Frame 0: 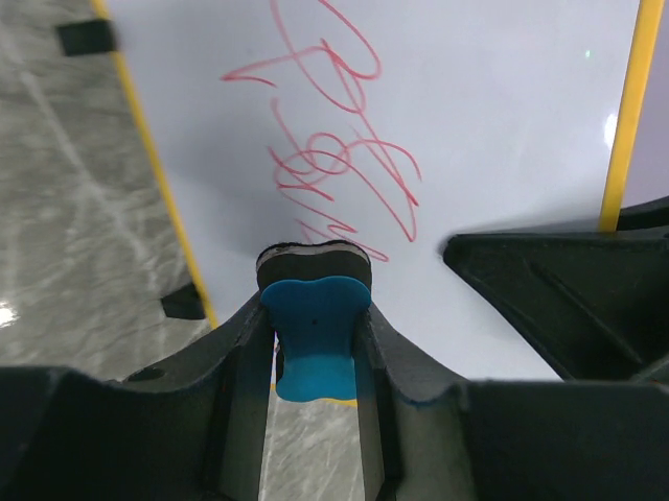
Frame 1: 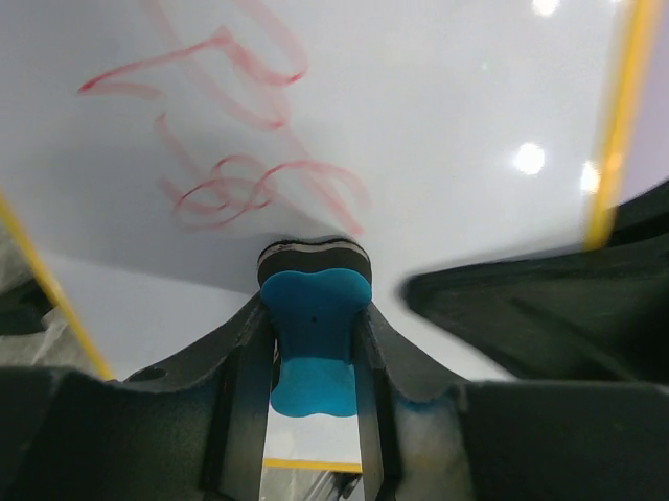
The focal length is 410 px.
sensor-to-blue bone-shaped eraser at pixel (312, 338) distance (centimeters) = 13.0
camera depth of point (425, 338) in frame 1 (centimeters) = 15.8
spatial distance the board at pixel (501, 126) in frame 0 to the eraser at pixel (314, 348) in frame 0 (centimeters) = 10.4
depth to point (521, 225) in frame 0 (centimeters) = 16.6
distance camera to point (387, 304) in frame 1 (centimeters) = 15.2
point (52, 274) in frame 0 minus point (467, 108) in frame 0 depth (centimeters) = 6.8
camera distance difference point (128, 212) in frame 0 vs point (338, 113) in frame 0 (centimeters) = 7.3
